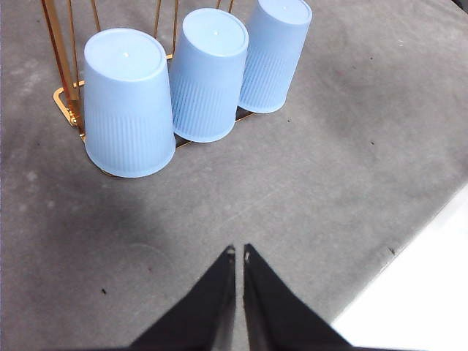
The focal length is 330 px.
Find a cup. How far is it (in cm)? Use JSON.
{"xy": [130, 140], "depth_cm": 27.3}
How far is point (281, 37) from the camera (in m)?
0.317
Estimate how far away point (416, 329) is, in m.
0.361
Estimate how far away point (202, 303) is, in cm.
8.3
